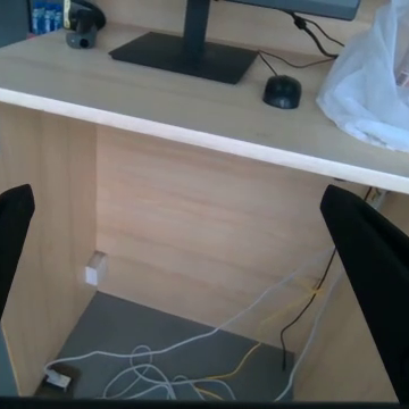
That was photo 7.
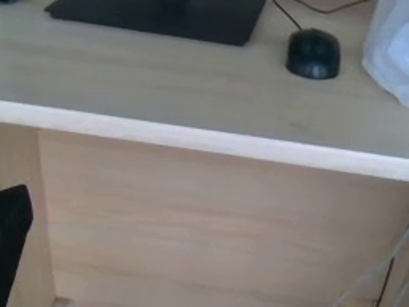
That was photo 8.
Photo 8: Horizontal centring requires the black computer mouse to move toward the left.
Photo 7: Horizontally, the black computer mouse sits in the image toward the right.
